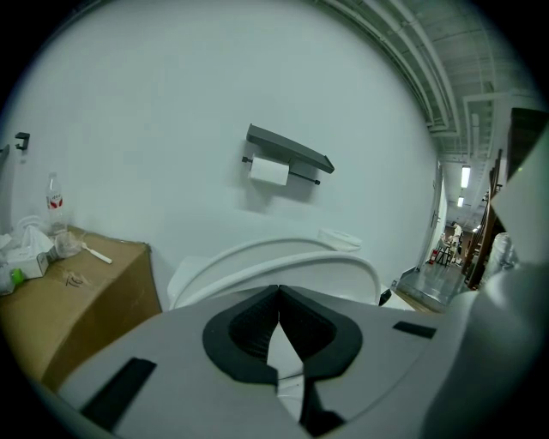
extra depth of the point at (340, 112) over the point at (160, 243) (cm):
9.0
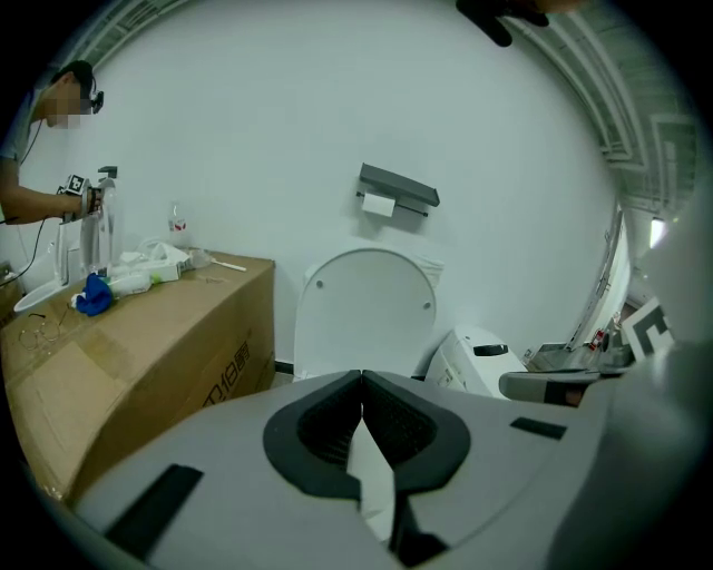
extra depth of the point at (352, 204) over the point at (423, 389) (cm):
50.8
